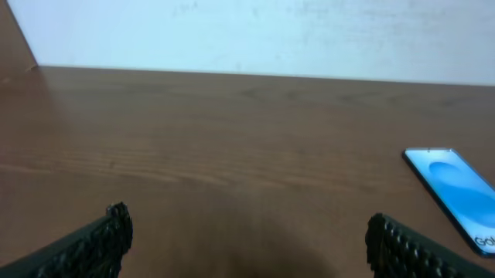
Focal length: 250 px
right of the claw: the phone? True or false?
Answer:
True
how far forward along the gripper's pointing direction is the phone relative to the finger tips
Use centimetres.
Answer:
16.5 centimetres
